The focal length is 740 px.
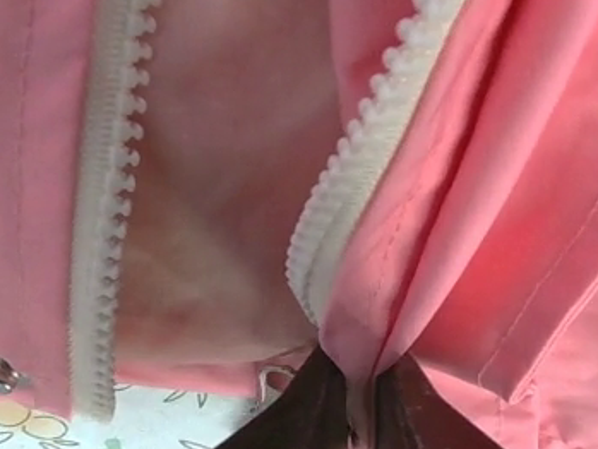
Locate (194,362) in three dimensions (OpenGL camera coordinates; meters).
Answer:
(-0.019, -0.026, -0.141)

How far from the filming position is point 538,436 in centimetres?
14.1

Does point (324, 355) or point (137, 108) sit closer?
point (137, 108)

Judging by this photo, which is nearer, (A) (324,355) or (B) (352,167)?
(B) (352,167)

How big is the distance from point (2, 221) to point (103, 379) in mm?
30

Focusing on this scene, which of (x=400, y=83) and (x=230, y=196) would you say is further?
(x=230, y=196)

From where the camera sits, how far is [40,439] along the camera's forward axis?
0.171m

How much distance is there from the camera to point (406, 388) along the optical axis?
0.112 meters

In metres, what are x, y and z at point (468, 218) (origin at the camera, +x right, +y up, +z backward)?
(0.024, 0.001, -0.105)

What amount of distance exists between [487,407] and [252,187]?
2.49 inches

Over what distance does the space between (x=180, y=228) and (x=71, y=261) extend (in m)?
0.018

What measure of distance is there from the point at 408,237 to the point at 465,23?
33 millimetres

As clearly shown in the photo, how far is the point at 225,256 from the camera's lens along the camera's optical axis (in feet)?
0.408

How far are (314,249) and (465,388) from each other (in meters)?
0.045

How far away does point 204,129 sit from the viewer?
0.360 feet

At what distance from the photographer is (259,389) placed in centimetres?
14.9

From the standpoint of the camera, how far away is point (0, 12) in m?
0.095

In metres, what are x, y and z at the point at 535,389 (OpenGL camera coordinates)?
(0.045, -0.031, -0.136)

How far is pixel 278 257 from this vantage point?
12.4cm

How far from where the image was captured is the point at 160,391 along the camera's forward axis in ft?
0.523

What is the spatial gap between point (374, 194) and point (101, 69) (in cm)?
3.9
